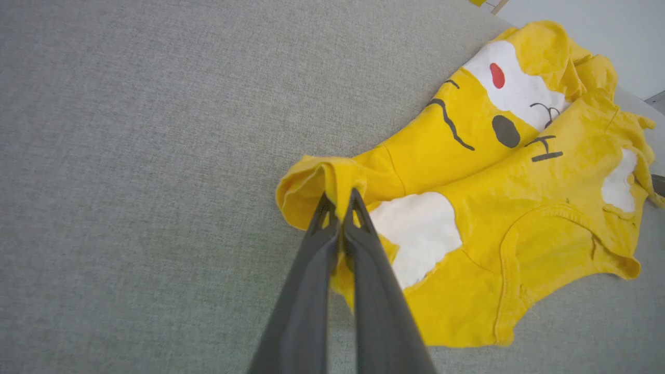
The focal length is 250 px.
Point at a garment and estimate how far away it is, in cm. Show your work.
Location: (494, 208)
Endpoints: (428, 104), (547, 295)
Apparent size = sqrt((547 - 428)^2 + (295 - 104)^2) = 225 px
Real size: about 17.1 cm
Distance from the camera = focal length * real size / apparent size = 250 * 17.1 / 225 = 19.0 cm
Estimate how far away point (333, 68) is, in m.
0.192
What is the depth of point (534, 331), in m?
0.173
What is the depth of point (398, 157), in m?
0.174
